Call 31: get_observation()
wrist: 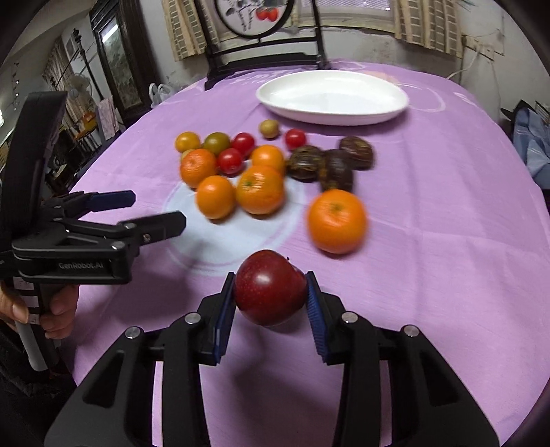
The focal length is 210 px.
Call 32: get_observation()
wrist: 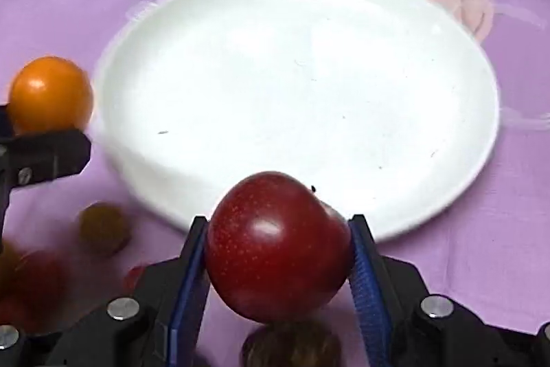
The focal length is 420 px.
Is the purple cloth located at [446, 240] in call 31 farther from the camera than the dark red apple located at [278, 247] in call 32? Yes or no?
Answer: yes
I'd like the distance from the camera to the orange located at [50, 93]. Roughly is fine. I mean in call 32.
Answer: about 14 cm
